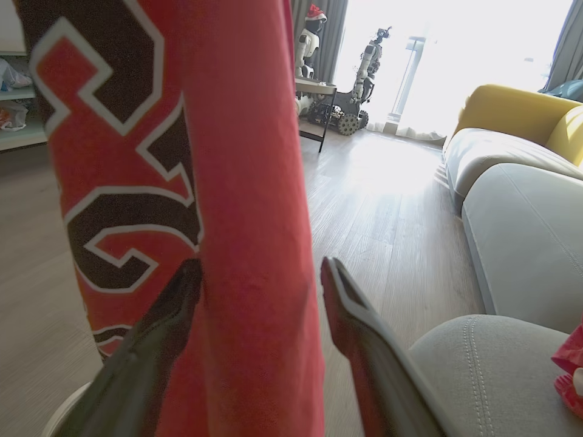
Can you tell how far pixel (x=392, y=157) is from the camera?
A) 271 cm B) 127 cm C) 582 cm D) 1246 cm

A) 271 cm

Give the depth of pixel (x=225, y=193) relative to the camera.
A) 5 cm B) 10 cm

B) 10 cm

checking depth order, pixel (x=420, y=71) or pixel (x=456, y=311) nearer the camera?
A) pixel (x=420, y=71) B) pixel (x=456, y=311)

B) pixel (x=456, y=311)

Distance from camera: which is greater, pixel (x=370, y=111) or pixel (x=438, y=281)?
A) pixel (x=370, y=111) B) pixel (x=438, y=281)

A) pixel (x=370, y=111)

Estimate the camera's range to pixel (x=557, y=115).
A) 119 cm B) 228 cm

B) 228 cm

